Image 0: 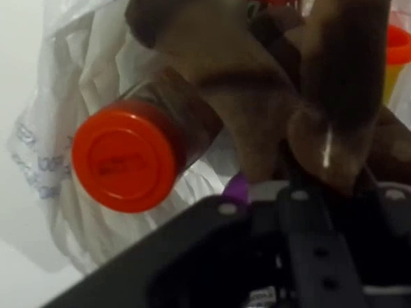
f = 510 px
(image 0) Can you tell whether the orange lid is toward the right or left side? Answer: left
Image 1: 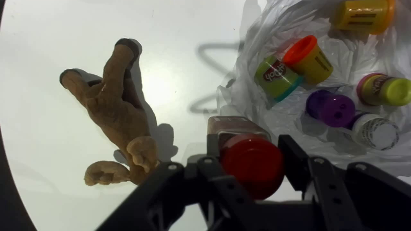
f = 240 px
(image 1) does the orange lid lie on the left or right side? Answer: right
